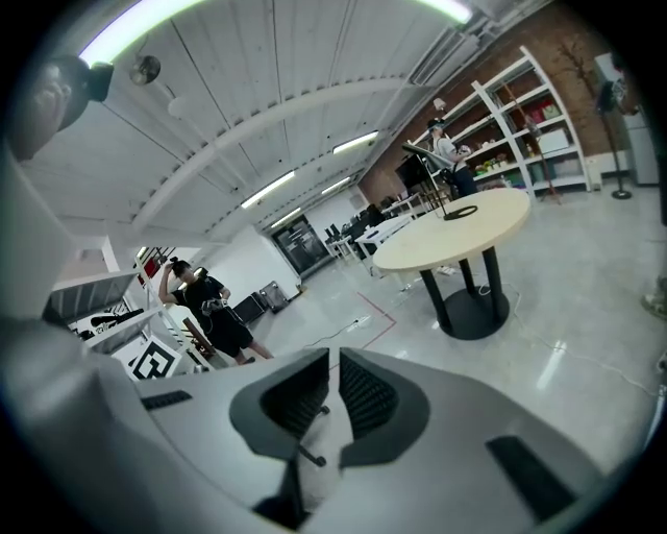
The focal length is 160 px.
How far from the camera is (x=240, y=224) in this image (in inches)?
153.20

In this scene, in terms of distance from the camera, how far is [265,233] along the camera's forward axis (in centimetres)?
456.2

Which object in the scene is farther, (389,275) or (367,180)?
(367,180)

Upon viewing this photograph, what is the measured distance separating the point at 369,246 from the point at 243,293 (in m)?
3.957

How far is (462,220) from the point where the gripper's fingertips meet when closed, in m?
0.893

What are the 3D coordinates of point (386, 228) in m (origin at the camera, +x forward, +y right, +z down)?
(1.780, 0.571, -0.502)

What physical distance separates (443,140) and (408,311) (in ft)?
7.387

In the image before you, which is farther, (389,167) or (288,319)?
(389,167)

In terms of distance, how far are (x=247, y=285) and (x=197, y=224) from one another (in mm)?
2279

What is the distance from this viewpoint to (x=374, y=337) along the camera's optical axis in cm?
141.0

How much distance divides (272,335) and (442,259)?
3407mm

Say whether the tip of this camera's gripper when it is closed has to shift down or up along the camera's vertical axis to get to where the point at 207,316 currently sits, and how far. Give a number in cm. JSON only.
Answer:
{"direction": "down", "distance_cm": 45.7}

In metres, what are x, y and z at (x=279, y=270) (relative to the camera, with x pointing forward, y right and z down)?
(4.595, -1.773, -0.014)

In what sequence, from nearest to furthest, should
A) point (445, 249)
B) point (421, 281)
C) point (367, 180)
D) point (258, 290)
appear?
point (445, 249)
point (421, 281)
point (258, 290)
point (367, 180)

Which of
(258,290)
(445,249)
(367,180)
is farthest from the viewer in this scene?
(367,180)

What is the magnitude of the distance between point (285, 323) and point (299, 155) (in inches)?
144.94

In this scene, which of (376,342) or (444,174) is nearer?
(376,342)

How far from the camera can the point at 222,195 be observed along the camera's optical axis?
7.796 ft

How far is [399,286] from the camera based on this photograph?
179.3 cm

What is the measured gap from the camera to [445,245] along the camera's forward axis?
0.557 meters

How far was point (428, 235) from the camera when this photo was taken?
77.1cm

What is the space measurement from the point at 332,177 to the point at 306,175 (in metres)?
1.382

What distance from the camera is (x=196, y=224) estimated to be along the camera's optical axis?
2.496 m

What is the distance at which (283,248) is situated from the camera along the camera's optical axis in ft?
15.327

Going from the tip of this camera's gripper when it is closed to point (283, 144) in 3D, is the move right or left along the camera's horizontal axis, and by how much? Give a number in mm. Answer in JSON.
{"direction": "left", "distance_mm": 936}

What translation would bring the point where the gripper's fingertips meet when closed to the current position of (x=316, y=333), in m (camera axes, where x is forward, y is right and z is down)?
(2.038, -0.305, 0.838)

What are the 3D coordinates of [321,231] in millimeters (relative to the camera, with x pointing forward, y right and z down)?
(4888, -527, -1282)
